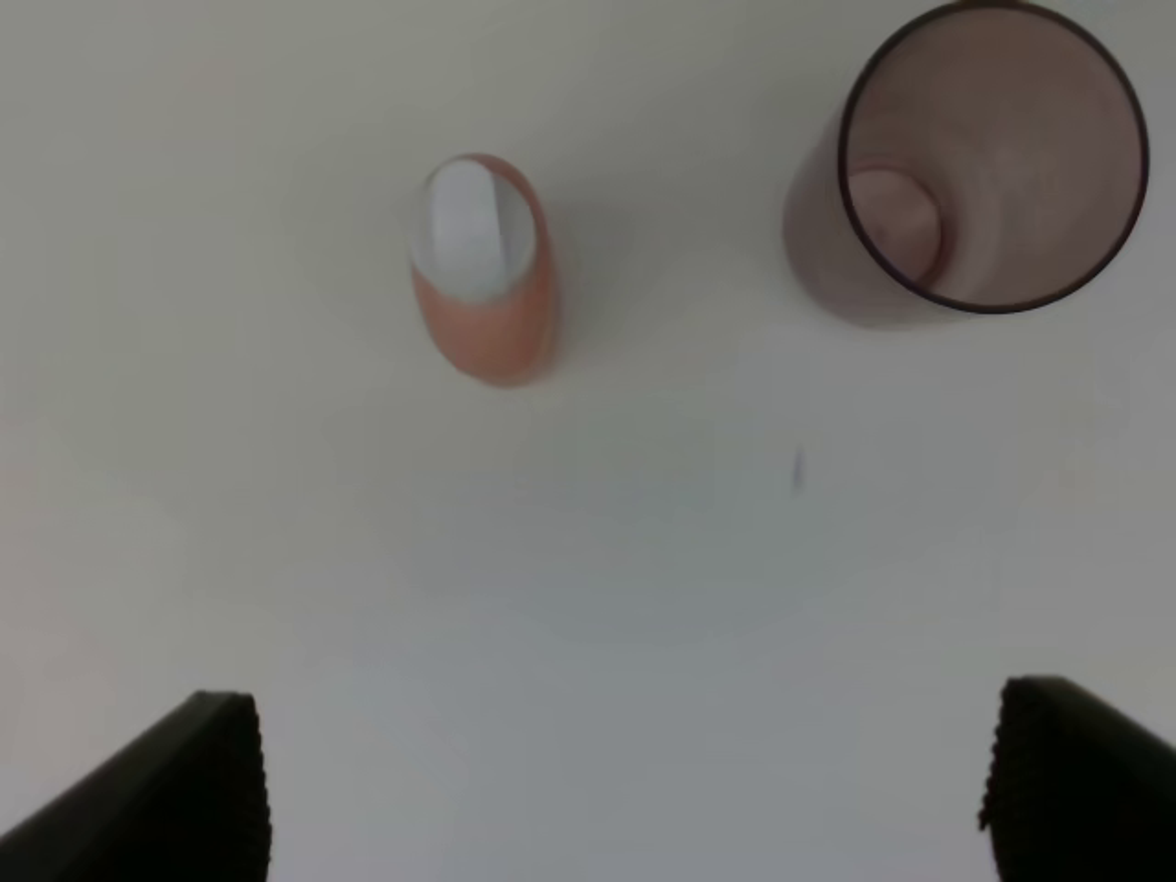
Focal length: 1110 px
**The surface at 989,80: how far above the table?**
7.6 cm

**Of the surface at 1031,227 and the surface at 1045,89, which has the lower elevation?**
the surface at 1031,227

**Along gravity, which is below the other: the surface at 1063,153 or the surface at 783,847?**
the surface at 783,847

